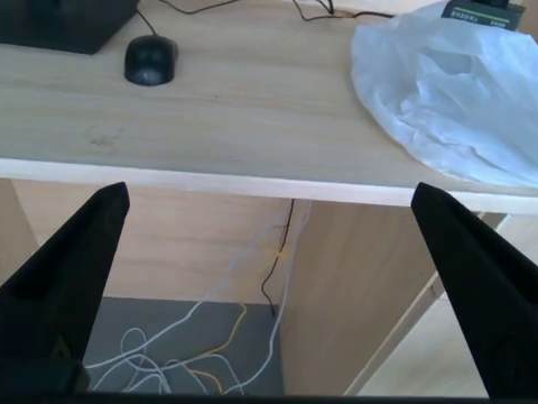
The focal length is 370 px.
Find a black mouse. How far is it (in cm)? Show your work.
Position in the image: (150, 56)
Opposite edges: (124, 60), (175, 60)
Size in the image = 175 - 124 = 51 px
Physical size: about 5.3 cm
Distance = focal length * physical size / size in the image = 370 * 5.3 / 51 = 38.5 cm
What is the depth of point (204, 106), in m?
0.37
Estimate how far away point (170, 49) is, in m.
0.40
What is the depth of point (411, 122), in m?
0.35
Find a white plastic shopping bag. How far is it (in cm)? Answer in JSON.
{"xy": [491, 112], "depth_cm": 31.8}
